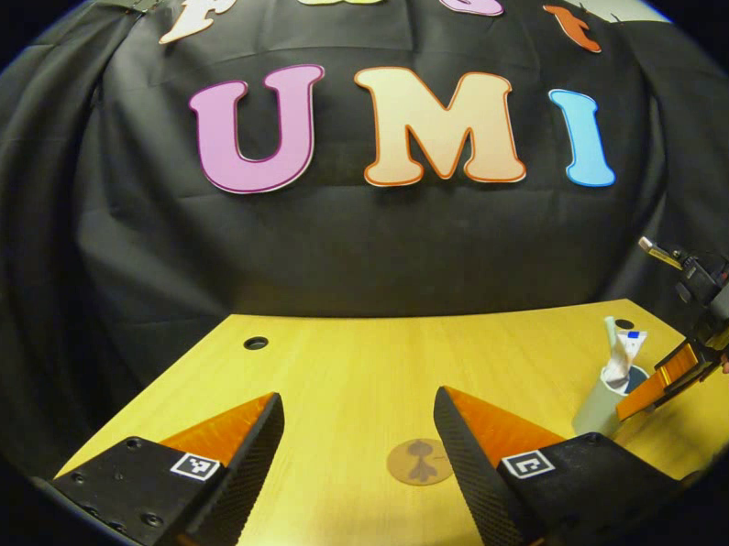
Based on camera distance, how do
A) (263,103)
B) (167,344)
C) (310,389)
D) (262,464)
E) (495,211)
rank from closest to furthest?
(262,464) → (310,389) → (263,103) → (495,211) → (167,344)

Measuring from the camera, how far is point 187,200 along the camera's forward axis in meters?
0.533

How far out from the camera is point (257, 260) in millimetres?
594

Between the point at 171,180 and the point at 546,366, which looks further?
the point at 171,180

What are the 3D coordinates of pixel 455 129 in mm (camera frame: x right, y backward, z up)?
(185, -510, 330)

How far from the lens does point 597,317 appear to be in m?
0.558

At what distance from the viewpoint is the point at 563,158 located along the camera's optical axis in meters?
0.517

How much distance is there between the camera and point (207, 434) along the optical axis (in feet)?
0.288

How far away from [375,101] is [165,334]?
0.813 meters

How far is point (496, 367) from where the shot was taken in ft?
1.439

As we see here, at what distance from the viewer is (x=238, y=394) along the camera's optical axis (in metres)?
0.389

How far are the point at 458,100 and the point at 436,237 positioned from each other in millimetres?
342

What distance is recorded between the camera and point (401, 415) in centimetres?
35.0

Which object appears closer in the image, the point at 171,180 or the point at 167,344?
the point at 171,180

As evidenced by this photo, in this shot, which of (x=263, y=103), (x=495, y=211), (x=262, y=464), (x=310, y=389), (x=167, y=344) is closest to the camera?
(x=262, y=464)

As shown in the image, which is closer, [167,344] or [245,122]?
[245,122]

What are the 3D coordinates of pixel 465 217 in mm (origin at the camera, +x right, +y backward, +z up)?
(211, -578, 131)

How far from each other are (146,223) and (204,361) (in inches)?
15.41

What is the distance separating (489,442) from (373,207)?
52.8 cm

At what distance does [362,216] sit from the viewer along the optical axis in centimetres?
57.2

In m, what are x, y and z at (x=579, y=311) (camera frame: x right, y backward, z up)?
(0.551, -0.598, -0.115)

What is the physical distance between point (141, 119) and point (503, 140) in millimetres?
848

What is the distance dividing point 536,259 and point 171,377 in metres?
0.796
